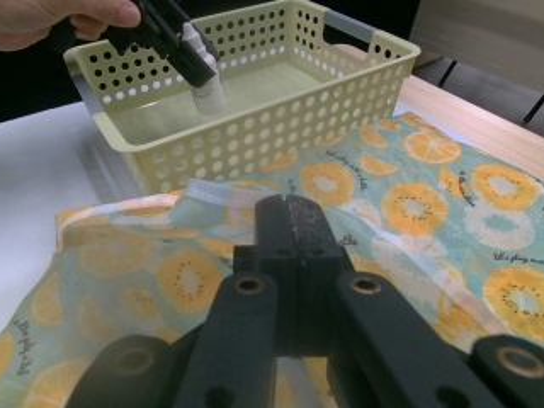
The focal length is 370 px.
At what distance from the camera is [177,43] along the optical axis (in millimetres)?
305

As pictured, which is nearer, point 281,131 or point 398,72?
point 281,131

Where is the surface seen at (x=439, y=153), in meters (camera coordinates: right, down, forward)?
(0.142, -0.043, 0.323)

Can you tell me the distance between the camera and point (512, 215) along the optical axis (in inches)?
11.19

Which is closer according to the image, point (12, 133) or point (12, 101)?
point (12, 133)

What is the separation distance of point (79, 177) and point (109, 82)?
0.399 ft

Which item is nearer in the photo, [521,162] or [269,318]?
[269,318]

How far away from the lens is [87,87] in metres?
0.302

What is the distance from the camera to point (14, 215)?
0.312 m

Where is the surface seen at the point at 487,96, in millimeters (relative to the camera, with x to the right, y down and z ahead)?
(990, -499, 1754)

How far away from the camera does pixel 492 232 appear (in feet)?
0.911

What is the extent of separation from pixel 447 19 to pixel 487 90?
507mm

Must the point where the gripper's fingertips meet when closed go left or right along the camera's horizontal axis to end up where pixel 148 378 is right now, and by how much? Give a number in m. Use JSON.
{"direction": "left", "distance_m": 0.020}

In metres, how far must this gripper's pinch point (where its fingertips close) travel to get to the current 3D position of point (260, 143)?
0.201

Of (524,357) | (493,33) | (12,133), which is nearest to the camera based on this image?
(524,357)

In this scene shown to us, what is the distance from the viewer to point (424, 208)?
29.7cm

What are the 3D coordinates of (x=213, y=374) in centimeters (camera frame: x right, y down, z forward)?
(-0.8, 2.4, 5.0)

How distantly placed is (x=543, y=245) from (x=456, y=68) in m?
1.978

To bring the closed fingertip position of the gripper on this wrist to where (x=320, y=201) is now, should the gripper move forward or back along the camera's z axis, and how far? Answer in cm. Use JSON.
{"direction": "forward", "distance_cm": 19.6}

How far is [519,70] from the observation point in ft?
4.342

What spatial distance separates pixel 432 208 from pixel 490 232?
1.65 inches

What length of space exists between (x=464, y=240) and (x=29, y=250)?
335 millimetres

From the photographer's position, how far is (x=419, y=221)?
291mm

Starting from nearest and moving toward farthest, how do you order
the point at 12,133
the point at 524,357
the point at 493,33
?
the point at 524,357, the point at 12,133, the point at 493,33

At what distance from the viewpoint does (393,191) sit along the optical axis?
310 millimetres

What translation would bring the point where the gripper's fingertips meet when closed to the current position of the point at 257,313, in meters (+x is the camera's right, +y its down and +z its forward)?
(-0.005, 0.012, -0.049)

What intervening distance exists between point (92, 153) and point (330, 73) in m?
0.289
